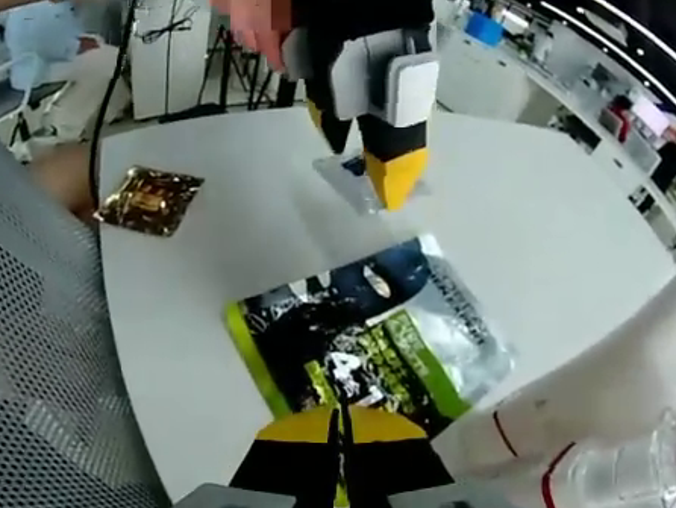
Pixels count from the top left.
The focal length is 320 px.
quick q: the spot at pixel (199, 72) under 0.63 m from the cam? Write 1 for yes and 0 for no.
0
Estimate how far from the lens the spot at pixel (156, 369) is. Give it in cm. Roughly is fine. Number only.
13
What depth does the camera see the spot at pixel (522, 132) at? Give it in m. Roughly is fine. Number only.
0.55
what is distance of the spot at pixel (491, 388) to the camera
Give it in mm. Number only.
173
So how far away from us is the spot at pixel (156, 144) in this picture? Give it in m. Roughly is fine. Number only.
0.24
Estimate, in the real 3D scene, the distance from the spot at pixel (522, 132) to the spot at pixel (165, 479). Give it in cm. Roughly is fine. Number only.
73
